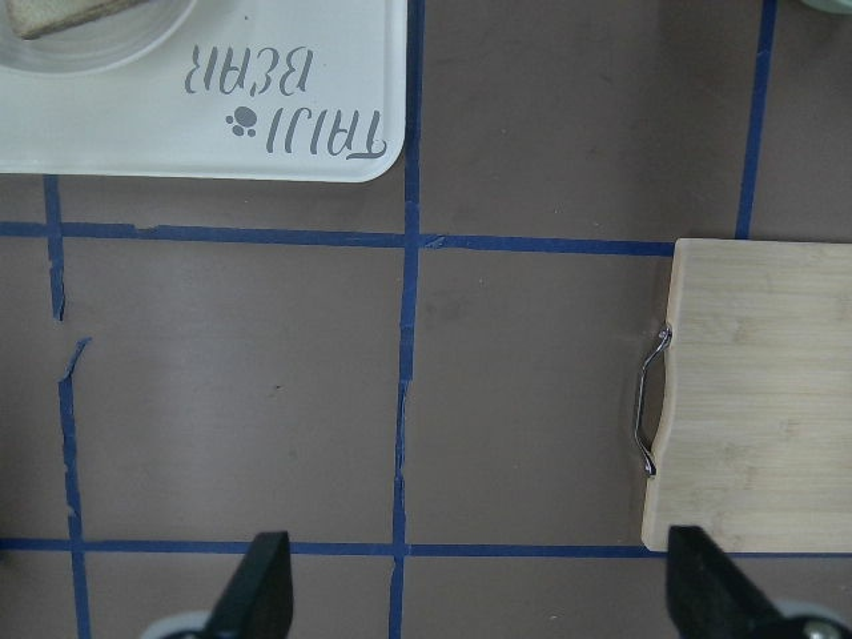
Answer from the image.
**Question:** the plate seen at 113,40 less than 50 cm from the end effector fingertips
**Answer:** yes

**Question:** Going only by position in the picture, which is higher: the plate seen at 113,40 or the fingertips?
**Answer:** the plate seen at 113,40

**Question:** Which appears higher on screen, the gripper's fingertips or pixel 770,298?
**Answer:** pixel 770,298

